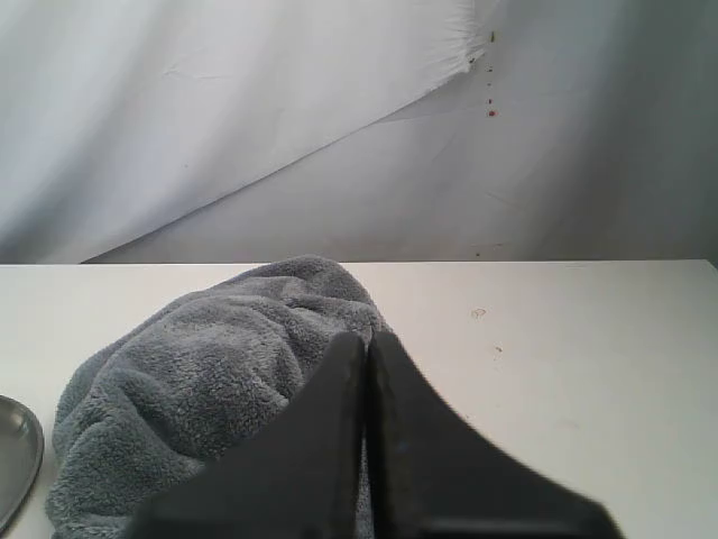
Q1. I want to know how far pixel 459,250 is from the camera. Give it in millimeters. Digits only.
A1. 1043

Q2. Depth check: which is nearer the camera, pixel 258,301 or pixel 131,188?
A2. pixel 258,301

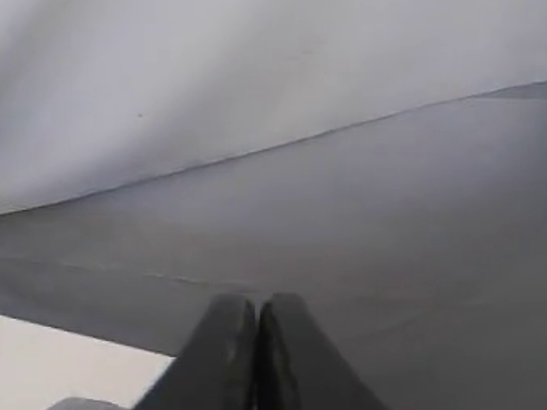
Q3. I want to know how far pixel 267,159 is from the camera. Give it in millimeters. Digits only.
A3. 872

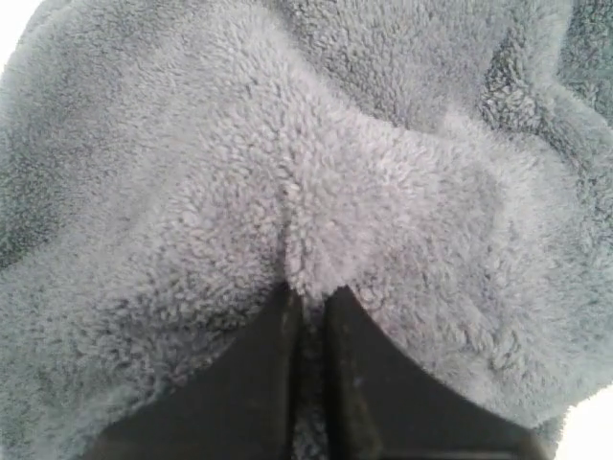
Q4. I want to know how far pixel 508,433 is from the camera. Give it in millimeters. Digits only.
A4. 55

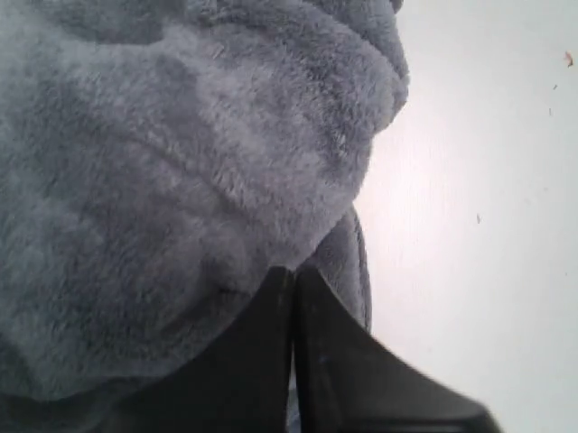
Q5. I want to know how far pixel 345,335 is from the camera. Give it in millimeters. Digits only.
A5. 81

